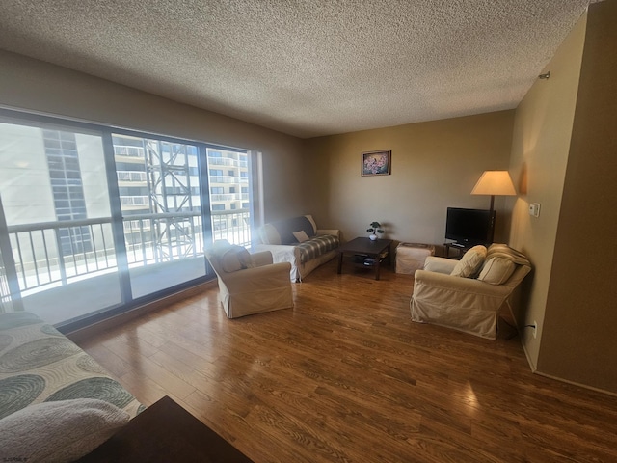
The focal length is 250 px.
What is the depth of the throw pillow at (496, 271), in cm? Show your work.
Opposite edges: (483, 264), (511, 275)
True size: about 26.1 cm
Apparent size = sqrt((511 - 483)^2 + (275 - 264)^2) = 30 px
Depth = focal length * true size / apparent size = 250 * 26.1 / 30 = 217.5 cm
